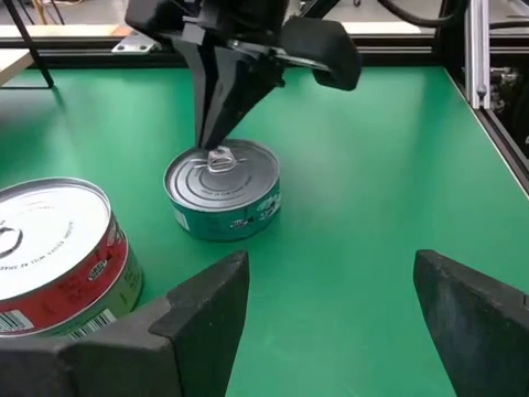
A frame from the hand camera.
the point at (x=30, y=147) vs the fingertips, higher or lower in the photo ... higher
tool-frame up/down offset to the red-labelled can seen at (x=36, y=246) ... 1.1 inches down
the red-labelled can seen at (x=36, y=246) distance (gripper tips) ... 6.4 inches
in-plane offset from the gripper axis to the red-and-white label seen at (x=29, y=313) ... 5.4 inches left and 2.0 inches down
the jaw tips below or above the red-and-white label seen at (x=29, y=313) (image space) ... above
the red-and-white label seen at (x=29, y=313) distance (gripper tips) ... 6.0 inches
